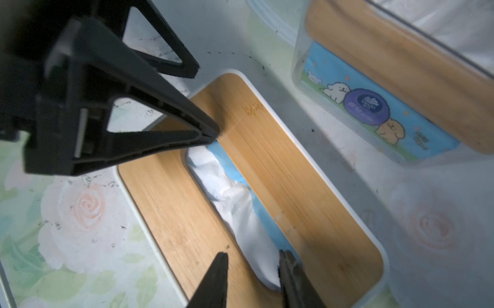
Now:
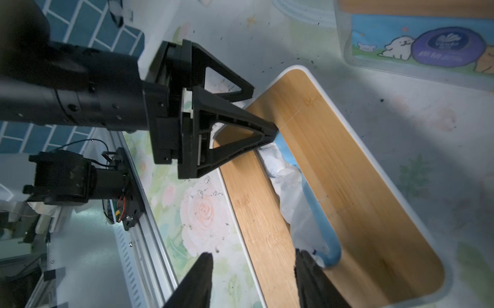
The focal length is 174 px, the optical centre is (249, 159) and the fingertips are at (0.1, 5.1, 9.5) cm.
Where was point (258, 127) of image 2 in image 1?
[195, 122]
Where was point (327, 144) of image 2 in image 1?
[275, 156]
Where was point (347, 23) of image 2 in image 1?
[306, 47]
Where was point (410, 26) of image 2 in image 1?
[351, 78]
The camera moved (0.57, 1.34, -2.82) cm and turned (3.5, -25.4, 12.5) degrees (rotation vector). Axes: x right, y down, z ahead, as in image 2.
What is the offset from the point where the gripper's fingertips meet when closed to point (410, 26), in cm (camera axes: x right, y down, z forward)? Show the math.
Match in image 1: (351, 78)
Lens distortion: small
Without the rotation = (351, 78) rotated by (-3.5, 25.4, -12.5) degrees = (460, 18)
Disparity in x = 460 − 410 = 50 px
Pixels from centre = 460 − 249 = 211 px
Depth = (focal length × move right − pixels from centre × move ahead) / disparity = (174 × 0.57 − 211 × (-2.82)) / 50 = (99.18 − (-595.02)) / 50 = 694.2 / 50 = 13.9 cm
Right of the camera ≈ 12.9 cm
Down from the camera ≈ -10.0 cm
From the fingertips = (right, down, depth) − fingertips = (12.9, -10.0, 13.9) − (0.1, 5.1, 9.5) = (12.8, -15.1, 4.4) cm
Between the fingers? no
